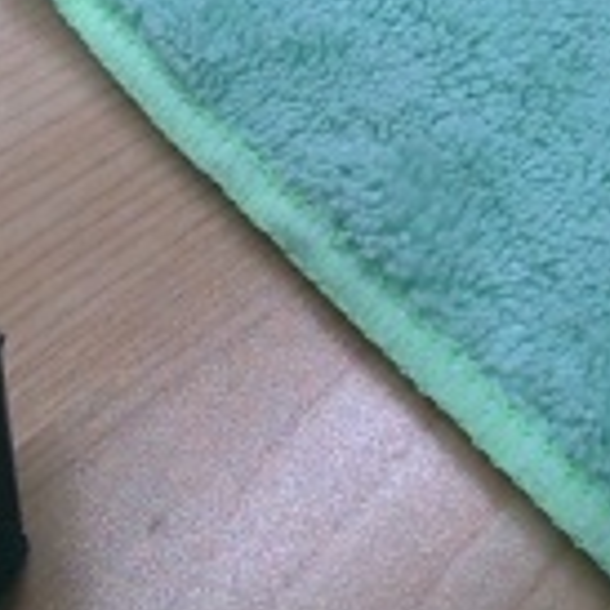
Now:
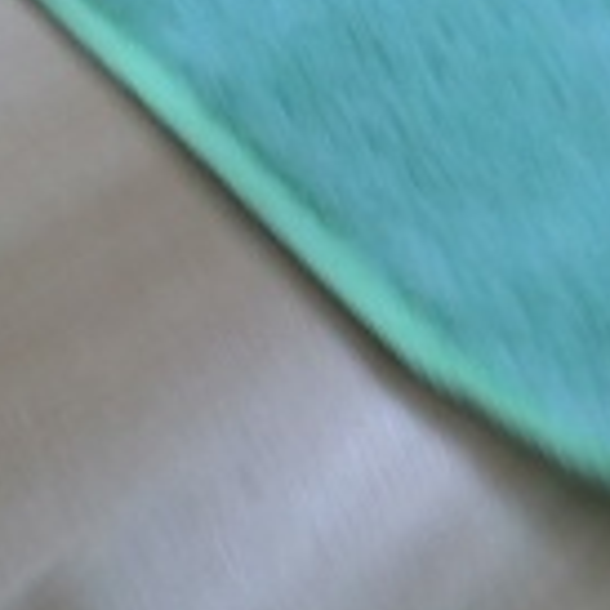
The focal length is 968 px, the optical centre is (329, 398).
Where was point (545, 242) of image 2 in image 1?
[522, 214]
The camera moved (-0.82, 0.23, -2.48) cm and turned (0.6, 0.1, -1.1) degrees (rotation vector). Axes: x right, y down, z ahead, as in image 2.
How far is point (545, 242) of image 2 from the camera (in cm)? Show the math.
In image 1: (522, 214)
Lens distortion: small
With the camera's turn undone = (522, 214) rotated by (-0.6, -0.1, 1.1) degrees = (523, 228)
Parallax in x = 523 - 545 = -22 px
Pixels from centre = 523 - 329 = 194 px
Depth = (focal length * move right - pixels from centre * move ahead) / parallax = (968 * (-0.82) - 194 * (-2.48)) / (-22) = (-793.76 - (-481.12)) / (-22) = -312.64 / (-22) = 14.2 cm
